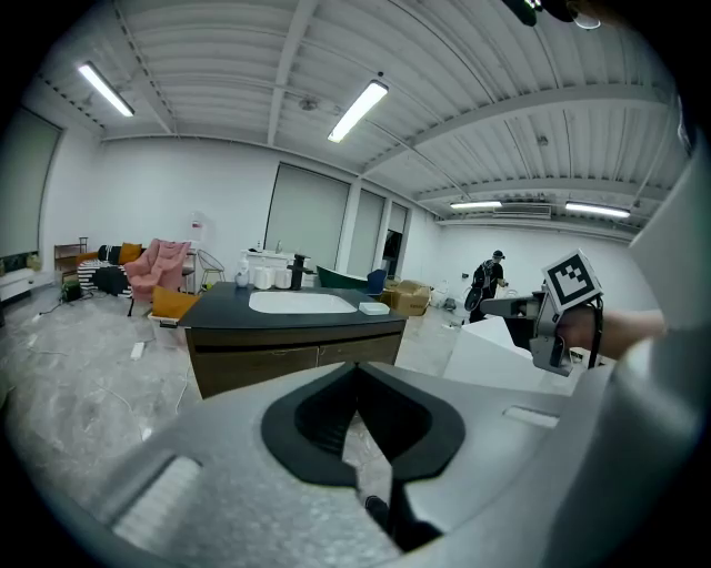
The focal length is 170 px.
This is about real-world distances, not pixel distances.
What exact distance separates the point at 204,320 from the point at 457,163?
3.669 metres

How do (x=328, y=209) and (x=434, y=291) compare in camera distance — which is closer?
(x=328, y=209)

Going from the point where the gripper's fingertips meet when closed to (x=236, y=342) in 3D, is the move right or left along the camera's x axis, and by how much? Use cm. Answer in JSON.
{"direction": "left", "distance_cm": 33.3}

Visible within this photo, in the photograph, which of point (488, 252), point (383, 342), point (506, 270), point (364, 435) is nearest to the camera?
point (383, 342)

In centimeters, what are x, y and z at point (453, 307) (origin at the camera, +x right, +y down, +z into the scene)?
(259.8, 67.7, 406.7)

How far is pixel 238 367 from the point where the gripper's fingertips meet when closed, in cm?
49.7

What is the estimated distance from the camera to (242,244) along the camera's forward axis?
2639 mm

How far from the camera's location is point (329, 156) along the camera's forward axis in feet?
9.388

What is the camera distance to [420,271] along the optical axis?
4930 mm

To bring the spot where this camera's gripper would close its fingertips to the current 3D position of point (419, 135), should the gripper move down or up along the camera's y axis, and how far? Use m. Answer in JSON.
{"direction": "up", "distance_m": 2.193}

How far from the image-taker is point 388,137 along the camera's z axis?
6.976 feet

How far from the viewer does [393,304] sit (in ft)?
10.365

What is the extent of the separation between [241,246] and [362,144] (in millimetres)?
2805

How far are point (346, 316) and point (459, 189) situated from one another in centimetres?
360.2

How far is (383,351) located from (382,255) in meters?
3.769

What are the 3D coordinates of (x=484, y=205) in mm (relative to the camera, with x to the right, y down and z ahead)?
(2735, -1635, 2863)

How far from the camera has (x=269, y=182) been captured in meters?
2.648

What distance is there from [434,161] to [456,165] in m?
0.402

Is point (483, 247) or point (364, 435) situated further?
point (483, 247)

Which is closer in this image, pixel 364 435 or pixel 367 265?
pixel 364 435

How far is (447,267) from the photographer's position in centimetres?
478.4

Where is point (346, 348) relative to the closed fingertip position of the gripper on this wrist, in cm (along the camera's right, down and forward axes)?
(-4.4, 19.0, 47.6)

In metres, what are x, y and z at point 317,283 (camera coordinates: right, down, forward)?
(-0.811, 0.020, 3.443)

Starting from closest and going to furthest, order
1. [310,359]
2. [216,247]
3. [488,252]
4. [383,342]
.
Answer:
[310,359], [383,342], [216,247], [488,252]

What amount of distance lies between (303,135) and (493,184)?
142.90 inches

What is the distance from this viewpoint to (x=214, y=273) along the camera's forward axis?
241.5cm

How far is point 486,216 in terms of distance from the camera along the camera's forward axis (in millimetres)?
3652
